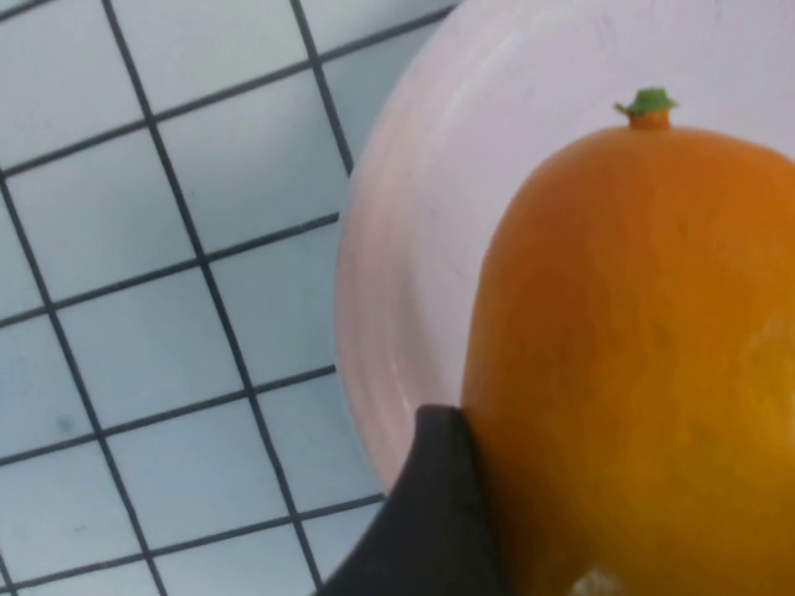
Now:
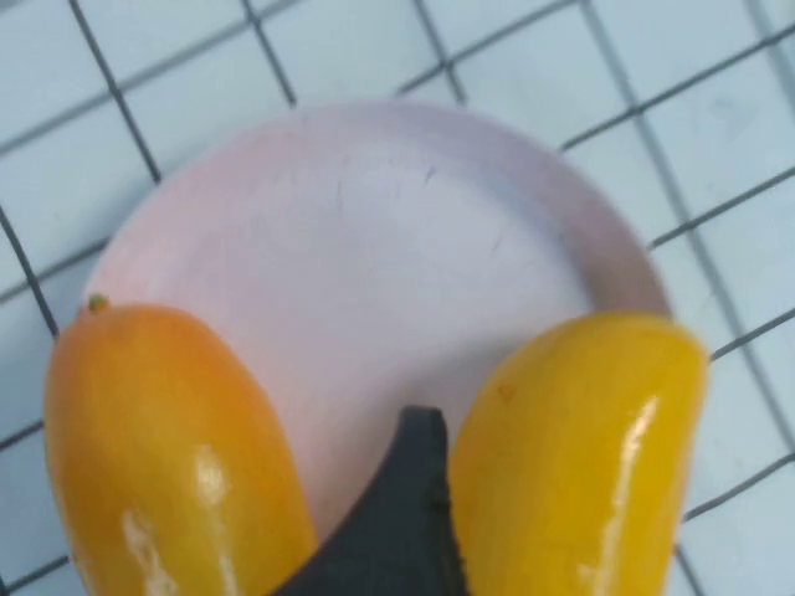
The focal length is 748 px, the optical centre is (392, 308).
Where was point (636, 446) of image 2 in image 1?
out of view
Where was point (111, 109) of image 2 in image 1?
out of view
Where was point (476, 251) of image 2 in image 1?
out of view
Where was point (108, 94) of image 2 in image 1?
out of view
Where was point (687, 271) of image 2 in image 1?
out of view
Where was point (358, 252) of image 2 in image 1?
[721, 84]
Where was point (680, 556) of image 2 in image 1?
out of view
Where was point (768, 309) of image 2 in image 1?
out of view
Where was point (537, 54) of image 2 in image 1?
out of view
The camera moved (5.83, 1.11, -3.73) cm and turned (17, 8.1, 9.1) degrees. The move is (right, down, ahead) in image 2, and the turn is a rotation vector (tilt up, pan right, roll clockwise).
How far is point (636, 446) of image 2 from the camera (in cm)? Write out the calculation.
Match in image 1: out of view, so can't triangulate
Depth: about 18.0 cm
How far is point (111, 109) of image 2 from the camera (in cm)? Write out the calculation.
Match in image 1: out of view, so can't triangulate
Depth: about 24.7 cm
